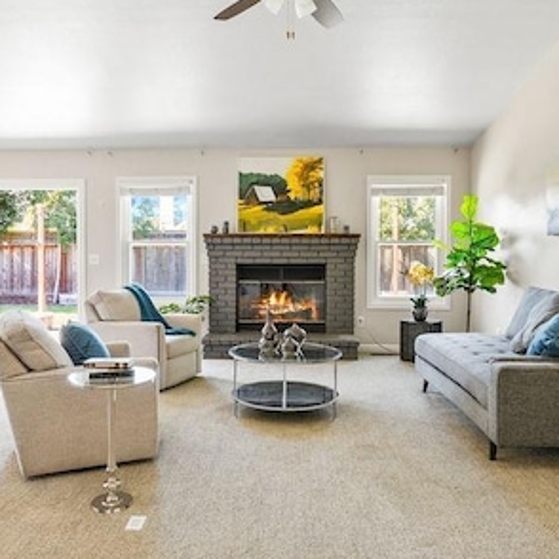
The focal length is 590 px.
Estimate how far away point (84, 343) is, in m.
3.693
